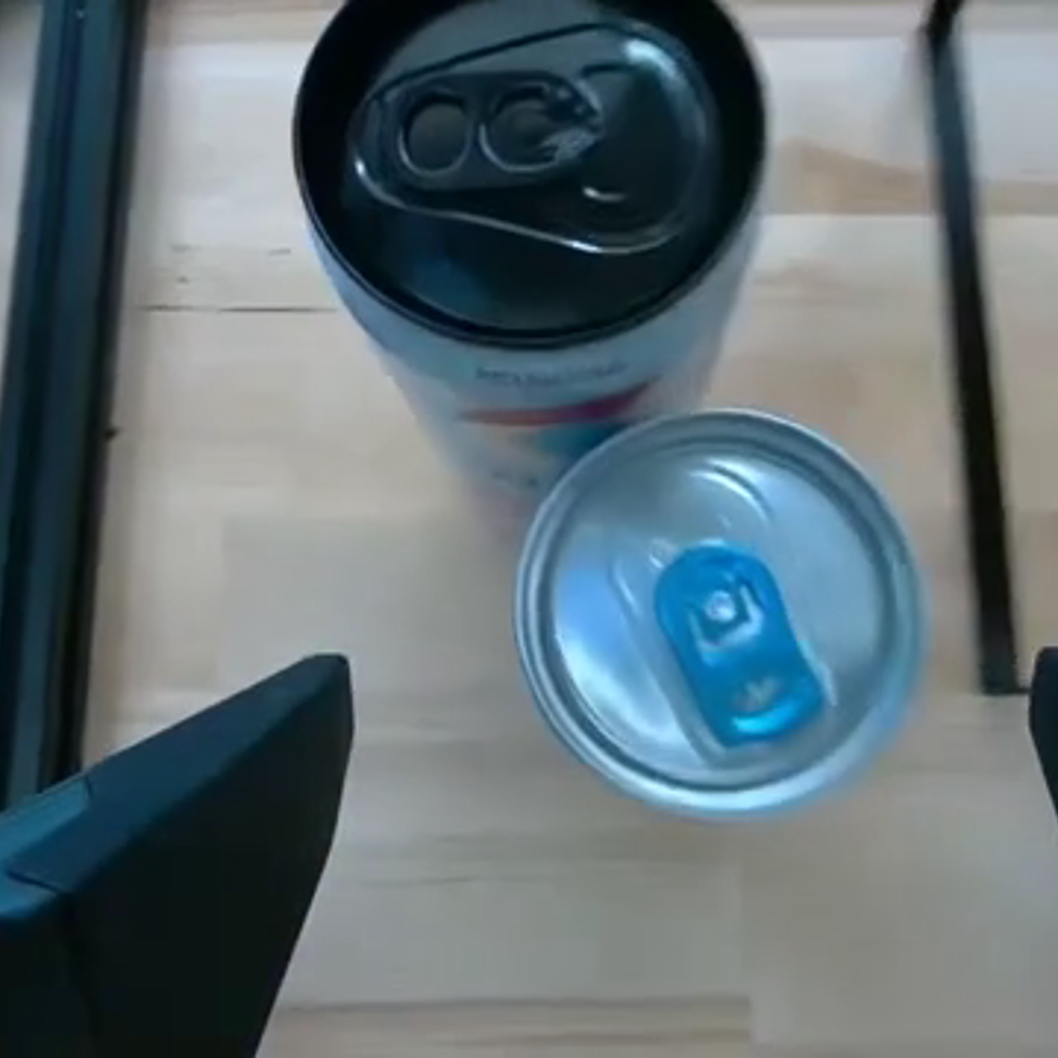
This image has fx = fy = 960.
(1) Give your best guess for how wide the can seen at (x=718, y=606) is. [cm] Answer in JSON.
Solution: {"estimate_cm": 5}
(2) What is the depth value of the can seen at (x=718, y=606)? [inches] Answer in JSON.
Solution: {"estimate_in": 5}
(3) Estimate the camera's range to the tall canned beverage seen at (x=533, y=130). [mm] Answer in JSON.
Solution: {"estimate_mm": 107}
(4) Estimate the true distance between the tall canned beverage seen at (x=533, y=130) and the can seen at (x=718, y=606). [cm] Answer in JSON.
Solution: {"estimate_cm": 6}
